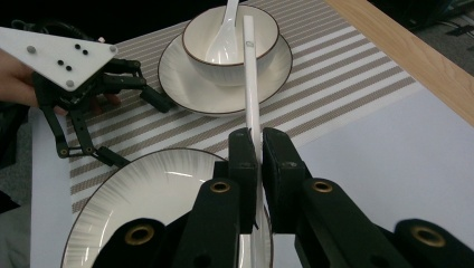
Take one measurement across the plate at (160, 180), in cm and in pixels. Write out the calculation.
True size ≈ 15.2 cm
Edge pixels: (68, 238), (216, 156)
Size in the image = √((216 - 68)² + (238 - 156)²) = 169 px
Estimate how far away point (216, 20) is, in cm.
32.6
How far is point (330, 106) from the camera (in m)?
0.310
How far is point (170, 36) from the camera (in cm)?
41.1
